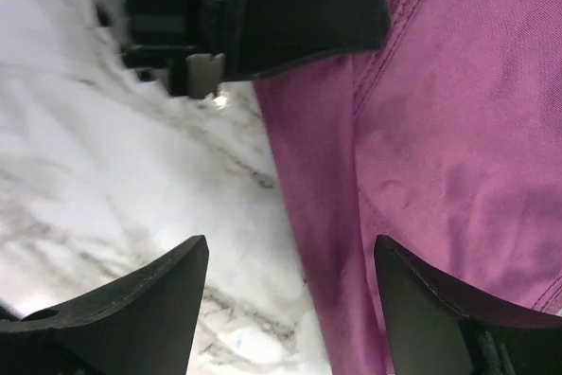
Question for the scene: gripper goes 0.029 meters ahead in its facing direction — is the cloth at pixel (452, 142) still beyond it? Yes.
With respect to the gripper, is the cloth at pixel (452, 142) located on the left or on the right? I'd say right.
